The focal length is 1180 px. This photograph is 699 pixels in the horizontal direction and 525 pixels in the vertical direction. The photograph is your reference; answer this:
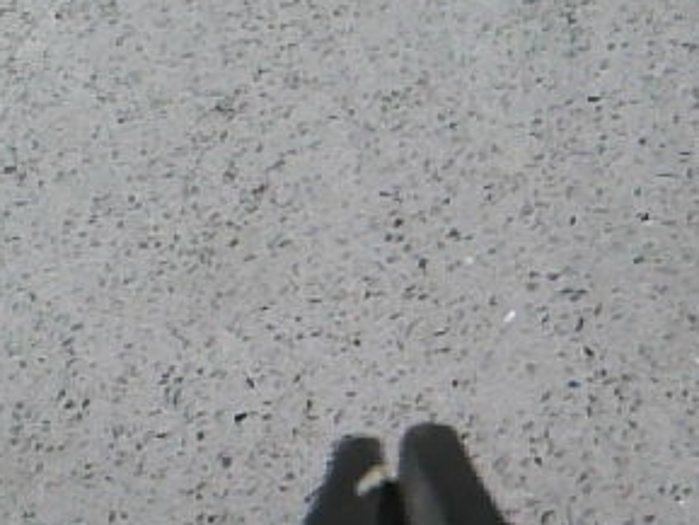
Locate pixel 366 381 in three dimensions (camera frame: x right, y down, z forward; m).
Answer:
(0.004, 0.026, 0.257)

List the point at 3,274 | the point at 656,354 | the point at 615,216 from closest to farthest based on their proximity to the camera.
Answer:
the point at 656,354
the point at 615,216
the point at 3,274

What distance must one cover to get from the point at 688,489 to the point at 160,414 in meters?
0.116

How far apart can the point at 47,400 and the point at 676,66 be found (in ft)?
0.558

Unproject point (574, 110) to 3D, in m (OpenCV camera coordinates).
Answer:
(0.055, -0.037, 0.287)

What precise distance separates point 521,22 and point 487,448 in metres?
0.127

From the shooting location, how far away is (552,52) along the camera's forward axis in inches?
11.88

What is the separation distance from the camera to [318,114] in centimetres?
31.4

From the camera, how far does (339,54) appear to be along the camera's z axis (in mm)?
326

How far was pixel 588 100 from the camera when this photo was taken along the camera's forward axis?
0.287 meters

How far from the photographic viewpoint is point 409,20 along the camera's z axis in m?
0.326

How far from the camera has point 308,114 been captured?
0.315m

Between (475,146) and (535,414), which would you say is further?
(475,146)

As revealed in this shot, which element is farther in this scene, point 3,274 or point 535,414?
point 3,274

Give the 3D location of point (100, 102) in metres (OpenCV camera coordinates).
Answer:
(-0.072, -0.046, 0.345)

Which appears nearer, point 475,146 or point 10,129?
point 475,146

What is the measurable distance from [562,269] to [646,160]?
0.035 m

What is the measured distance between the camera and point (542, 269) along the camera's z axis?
0.855 feet

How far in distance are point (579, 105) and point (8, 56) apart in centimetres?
18.5

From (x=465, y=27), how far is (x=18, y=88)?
139mm

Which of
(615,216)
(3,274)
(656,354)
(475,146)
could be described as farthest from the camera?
(3,274)

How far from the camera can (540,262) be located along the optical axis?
0.262m

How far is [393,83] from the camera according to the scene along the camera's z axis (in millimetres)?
313
